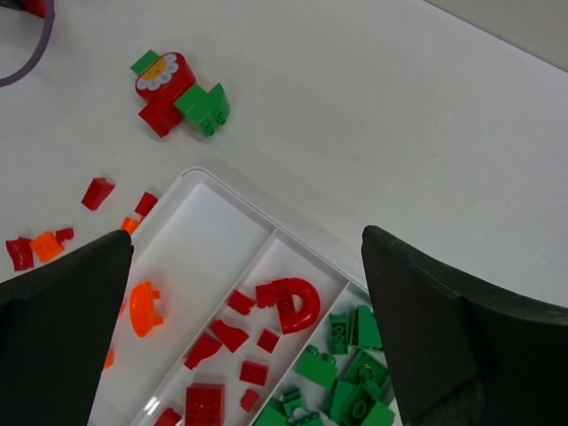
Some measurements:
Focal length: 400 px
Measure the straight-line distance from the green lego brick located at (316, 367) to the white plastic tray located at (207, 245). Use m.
0.15
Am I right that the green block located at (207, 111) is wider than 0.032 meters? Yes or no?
yes
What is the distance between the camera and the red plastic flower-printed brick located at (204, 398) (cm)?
35
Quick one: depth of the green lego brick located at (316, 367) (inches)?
13
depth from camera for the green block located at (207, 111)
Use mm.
397
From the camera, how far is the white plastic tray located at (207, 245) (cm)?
40
